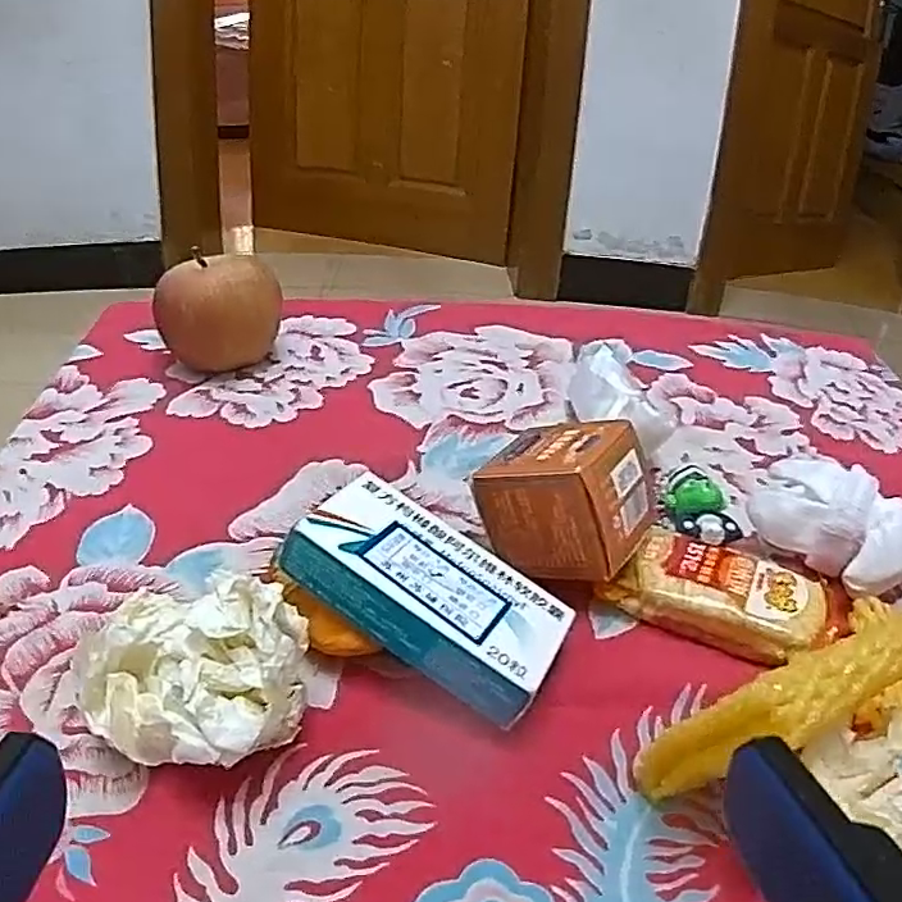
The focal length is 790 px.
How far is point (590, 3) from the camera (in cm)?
145.8
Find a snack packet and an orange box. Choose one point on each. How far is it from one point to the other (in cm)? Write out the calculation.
Snack packet: pixel (733, 598), depth ≈ 26.5 cm
Orange box: pixel (563, 501), depth ≈ 26.9 cm
Gap across the image ≈ 7.3 cm
Depth gap = 26.9 − 26.5 = 0.4 cm
Straight-line distance = √(gap across the image² + depth gap²) = √(7.3² + 0.4²) = 7.3 cm
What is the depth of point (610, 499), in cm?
27.0
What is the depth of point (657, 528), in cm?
30.2
